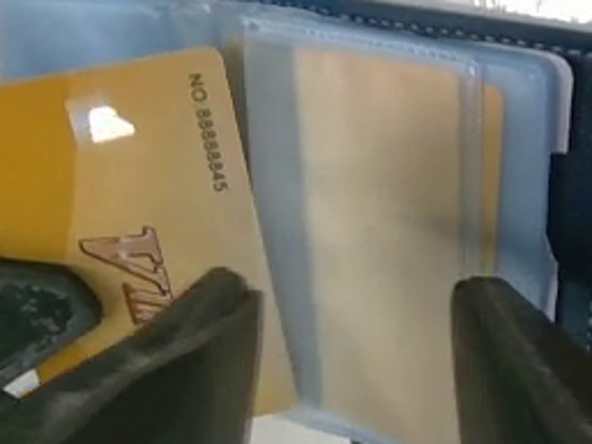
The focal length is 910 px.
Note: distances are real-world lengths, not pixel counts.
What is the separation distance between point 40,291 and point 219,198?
41mm

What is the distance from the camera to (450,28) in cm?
15.3

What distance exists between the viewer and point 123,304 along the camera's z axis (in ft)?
0.642

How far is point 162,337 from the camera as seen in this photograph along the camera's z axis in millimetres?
112

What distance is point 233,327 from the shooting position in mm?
124

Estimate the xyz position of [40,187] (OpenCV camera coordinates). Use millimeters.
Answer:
(-51, -7, 185)

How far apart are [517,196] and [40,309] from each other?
9.9 cm

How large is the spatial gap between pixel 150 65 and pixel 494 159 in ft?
0.230

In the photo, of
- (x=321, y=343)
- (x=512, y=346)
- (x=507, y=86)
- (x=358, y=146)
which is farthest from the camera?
(x=321, y=343)

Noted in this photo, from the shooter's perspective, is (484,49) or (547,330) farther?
(484,49)

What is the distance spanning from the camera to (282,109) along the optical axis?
0.179 metres

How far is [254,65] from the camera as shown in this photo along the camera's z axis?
7.06 inches

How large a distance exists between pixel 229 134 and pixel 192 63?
0.63 inches

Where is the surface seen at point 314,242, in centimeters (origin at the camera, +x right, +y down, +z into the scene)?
(0.4, 0.4, 18.8)

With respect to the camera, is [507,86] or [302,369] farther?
[302,369]

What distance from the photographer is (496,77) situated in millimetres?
146

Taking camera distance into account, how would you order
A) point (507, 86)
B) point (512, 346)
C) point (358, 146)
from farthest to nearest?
1. point (358, 146)
2. point (507, 86)
3. point (512, 346)

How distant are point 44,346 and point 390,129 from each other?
0.281 ft

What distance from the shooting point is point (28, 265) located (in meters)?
0.189

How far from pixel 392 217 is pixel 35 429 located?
0.325 feet

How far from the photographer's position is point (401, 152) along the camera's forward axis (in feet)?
0.540

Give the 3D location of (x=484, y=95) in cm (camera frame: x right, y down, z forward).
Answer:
(3.2, -2.1, 14.9)
